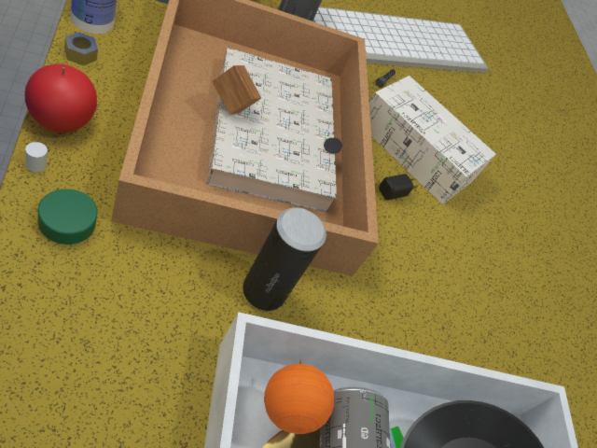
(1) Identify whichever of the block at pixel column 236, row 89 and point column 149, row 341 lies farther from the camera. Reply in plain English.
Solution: I think the block at pixel column 236, row 89.
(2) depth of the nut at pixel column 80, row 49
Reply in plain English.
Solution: Its depth is about 32.1 in.
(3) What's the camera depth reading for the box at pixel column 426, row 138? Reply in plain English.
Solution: It's roughly 34.8 in from the lens.
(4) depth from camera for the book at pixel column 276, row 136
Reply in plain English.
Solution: About 32.5 in from the camera.
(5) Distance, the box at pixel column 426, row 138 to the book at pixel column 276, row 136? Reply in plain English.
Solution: Best guess: 8.7 in.
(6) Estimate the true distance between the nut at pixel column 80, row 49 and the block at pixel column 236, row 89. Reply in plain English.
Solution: ~8.6 in
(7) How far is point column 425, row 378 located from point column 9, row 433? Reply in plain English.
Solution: Somewhere around 16.3 in.
